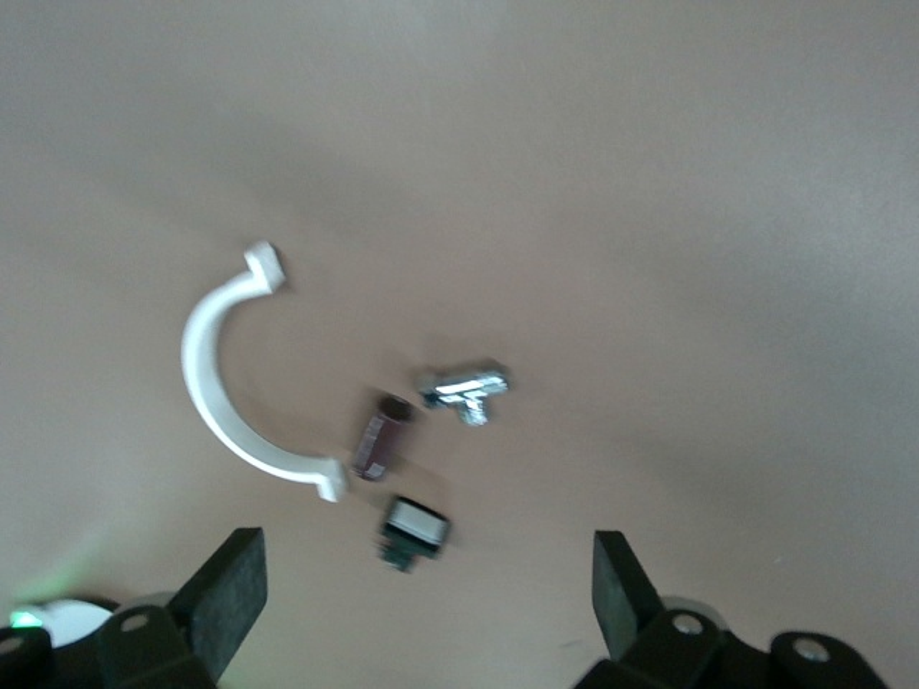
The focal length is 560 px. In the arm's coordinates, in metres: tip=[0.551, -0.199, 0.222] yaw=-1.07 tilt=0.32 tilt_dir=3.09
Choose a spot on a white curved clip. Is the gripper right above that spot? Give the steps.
White curved clip: at (210, 402)
Where the gripper would land: (505, 323)
Error right in the image ≈ -0.226 m
Error up in the image ≈ -0.067 m
Image right, in the arm's axes = (cos(yaw), sin(yaw)) = (cos(-1.07), sin(-1.07)) = (0.480, -0.877)
Image up, in the arm's axes = (-sin(yaw), cos(yaw)) = (0.877, 0.480)
Move = error right × image right + error up × image up = -0.226 × (0.480, -0.877) + (-0.067) × (0.877, 0.480) = (-0.167, 0.166) m
Goal = tip + move = (0.551, -0.199) + (-0.167, 0.166) = (0.384, -0.033) m
Length of the move = √((-0.167)² + 0.166²) = 0.235 m
Lined up (within 0.02 m)? 0.235 ≥ 0.02, so no
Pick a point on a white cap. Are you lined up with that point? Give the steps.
White cap: at (414, 528)
Where the gripper would land: (505, 323)
Error right in the image ≈ -0.069 m
Error up in the image ≈ -0.163 m
Image right, in the arm's axes = (cos(yaw), sin(yaw)) = (cos(-1.07), sin(-1.07)) = (0.480, -0.877)
Image up, in the arm's axes = (-sin(yaw), cos(yaw)) = (0.877, 0.480)
Move = error right × image right + error up × image up = -0.069 × (0.480, -0.877) + (-0.163) × (0.877, 0.480) = (-0.176, -0.018) m
Goal = tip + move = (0.551, -0.199) + (-0.176, -0.018) = (0.375, -0.217) m
Length of the move = √((-0.176)² + (-0.018)²) = 0.177 m
Lined up (within 0.02 m)? 0.177 ≥ 0.02, so no
